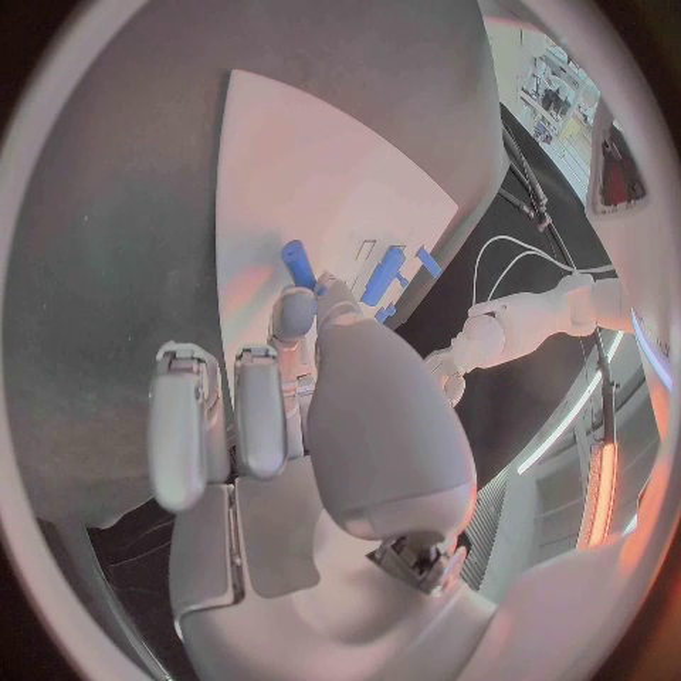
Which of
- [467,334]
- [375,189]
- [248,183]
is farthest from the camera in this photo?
[467,334]

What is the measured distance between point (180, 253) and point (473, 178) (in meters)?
0.419

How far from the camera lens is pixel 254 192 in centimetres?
8.2

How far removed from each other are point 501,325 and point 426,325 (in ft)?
1.479

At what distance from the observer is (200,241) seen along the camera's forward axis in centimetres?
8.1

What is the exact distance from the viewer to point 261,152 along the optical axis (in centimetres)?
7.0

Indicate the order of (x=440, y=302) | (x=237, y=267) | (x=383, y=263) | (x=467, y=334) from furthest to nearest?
(x=440, y=302) > (x=467, y=334) > (x=383, y=263) > (x=237, y=267)

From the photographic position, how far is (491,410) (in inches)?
29.62

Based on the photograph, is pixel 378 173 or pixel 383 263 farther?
pixel 383 263

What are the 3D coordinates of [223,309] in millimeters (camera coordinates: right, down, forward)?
(-76, -16, 119)

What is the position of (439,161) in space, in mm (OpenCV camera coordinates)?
(116, -158, 158)

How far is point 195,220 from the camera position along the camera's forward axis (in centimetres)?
7.2

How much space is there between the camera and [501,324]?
0.301 metres

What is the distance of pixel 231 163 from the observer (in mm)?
65

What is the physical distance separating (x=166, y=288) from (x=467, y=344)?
17.77 inches

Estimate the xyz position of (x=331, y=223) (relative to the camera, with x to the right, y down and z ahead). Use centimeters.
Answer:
(-0.2, -6.9, 13.3)

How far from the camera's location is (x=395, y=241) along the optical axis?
0.215 m

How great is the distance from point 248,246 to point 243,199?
0.025 metres

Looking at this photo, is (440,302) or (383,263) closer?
(383,263)

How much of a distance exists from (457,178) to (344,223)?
0.220m

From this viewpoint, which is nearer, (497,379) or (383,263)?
(383,263)

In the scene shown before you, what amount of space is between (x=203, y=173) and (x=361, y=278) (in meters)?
0.161

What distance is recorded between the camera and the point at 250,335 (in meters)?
0.158
